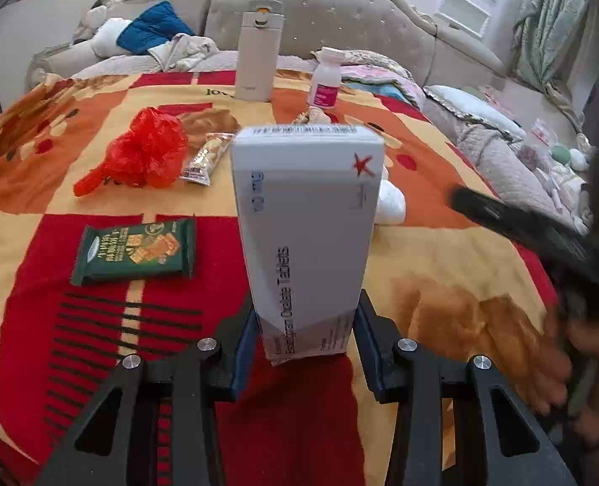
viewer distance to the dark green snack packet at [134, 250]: 14.9 cm
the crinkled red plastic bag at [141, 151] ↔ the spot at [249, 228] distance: 17.1 cm
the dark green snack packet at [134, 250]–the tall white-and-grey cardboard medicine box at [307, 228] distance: 13.5 cm
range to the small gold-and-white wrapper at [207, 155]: 22.6 cm
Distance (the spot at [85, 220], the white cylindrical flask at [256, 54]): 31.8 cm
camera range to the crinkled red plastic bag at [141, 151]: 17.7 cm
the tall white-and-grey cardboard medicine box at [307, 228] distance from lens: 7.6 cm
